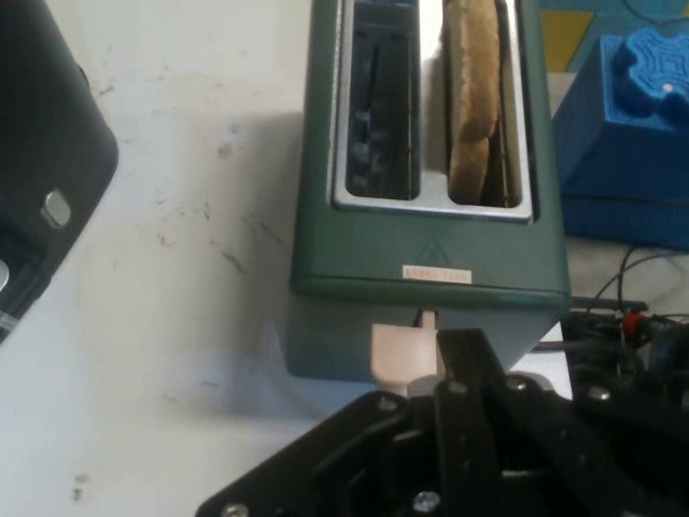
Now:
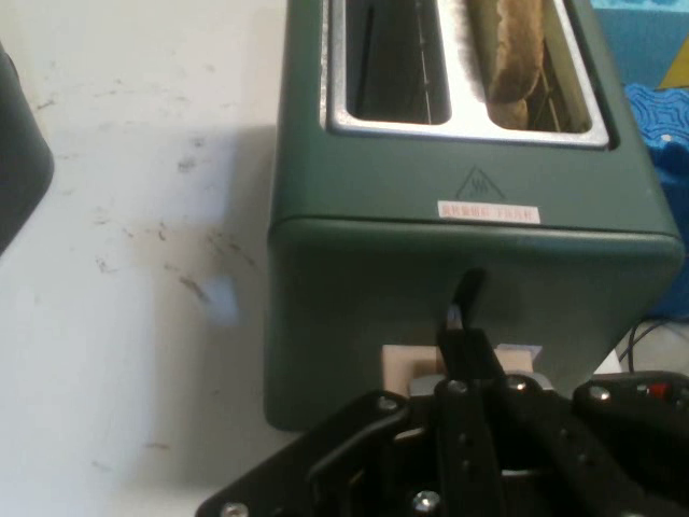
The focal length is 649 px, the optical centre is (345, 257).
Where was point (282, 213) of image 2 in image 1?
[298, 271]
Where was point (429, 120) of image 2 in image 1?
[409, 182]
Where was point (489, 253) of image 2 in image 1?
[435, 302]
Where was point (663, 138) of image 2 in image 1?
[665, 88]
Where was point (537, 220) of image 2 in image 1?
[470, 281]
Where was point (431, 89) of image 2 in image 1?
[412, 153]
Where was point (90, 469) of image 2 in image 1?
[161, 399]
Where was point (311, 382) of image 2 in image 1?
[319, 355]
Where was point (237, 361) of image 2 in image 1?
[265, 322]
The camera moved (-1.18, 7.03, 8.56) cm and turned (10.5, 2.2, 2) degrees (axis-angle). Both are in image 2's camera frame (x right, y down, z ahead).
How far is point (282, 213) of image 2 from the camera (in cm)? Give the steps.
Same point in image 1: (298, 271)
Lens distortion: small
Without the rotation = (298, 271) rotated by (-10.5, -2.2, -2) degrees = (274, 394)
Disparity in y = 394 - 213 = 181 px
Pixels from centre = 394 - 257 = 137 px
Depth = (focal length · move down - pixels from centre · move ahead) / disparity = (649 · 7.03 - 137 · 8.56) / 181 = (4562.47 - 1172.72) / 181 = 3389.75 / 181 = 18.7 cm
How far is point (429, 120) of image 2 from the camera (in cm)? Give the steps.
Same point in image 1: (409, 182)
Lens distortion: small
Without the rotation = (409, 182) rotated by (-10.5, -2.2, -2) degrees = (383, 300)
Disparity in y = 300 - 120 = 180 px
Pixels from centre = 300 - 257 = 43 px
Depth = (focal length · move down - pixels from centre · move ahead) / disparity = (649 · 7.03 - 43 · 8.56) / 180 = (4562.47 - 368.08) / 180 = 4194.39 / 180 = 23.3 cm
